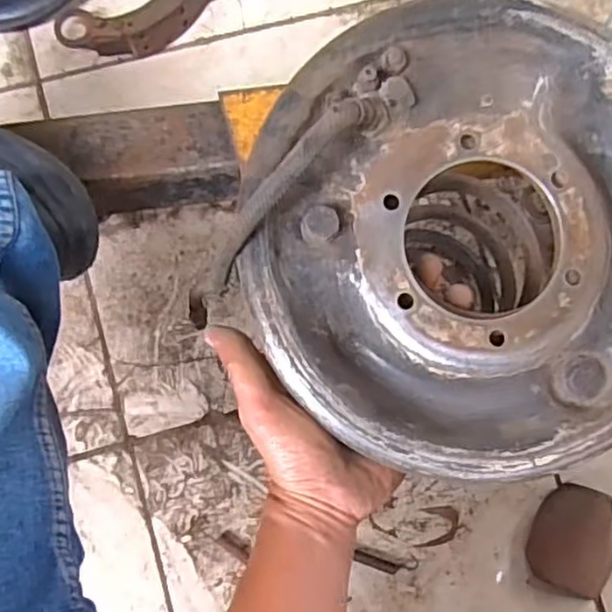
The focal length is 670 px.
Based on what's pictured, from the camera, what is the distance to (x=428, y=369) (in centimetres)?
38.5

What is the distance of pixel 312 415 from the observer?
1.200 ft

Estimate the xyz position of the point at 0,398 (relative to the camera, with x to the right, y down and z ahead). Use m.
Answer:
(-0.171, 0.055, 0.371)

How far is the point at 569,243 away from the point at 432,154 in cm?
9.5

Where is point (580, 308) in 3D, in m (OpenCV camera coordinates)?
(0.159, 0.005, 0.386)

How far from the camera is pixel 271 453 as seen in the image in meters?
0.36

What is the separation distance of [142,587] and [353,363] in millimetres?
375

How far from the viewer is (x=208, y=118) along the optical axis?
56.7 centimetres

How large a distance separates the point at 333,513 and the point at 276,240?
0.509 ft

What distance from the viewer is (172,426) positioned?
0.66m

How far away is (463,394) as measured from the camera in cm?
39.1

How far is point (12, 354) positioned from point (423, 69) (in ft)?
0.94

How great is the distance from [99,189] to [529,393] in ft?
1.23

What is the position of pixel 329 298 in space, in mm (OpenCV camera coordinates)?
(14, -1, 391)

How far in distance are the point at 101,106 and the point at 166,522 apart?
1.443 feet

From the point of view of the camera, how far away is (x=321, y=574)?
334mm

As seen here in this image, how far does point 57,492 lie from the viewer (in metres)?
0.38

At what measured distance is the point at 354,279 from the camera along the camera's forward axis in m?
0.38
